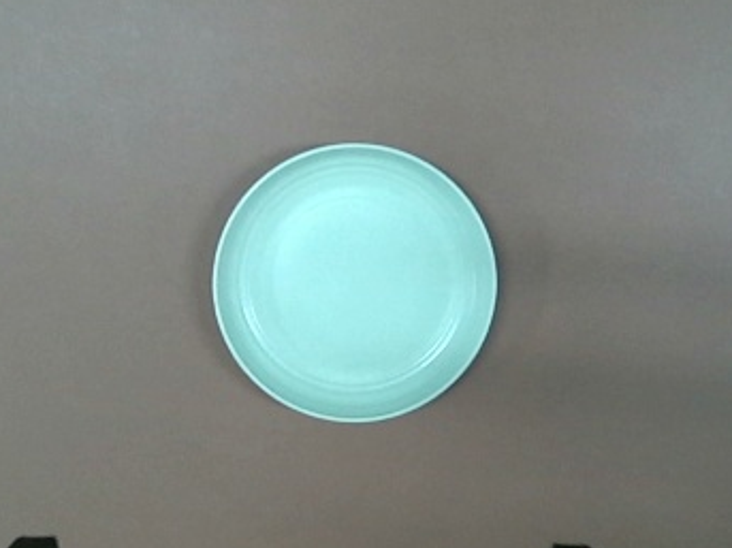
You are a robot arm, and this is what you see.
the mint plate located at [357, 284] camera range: 23.8 inches.
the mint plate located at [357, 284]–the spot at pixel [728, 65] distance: 12.2 inches.
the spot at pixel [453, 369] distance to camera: 23.5 inches.
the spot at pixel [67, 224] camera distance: 23.5 inches.
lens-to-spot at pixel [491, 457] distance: 25.0 inches.
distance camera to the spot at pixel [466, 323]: 23.7 inches.
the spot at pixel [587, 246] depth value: 24.1 inches.
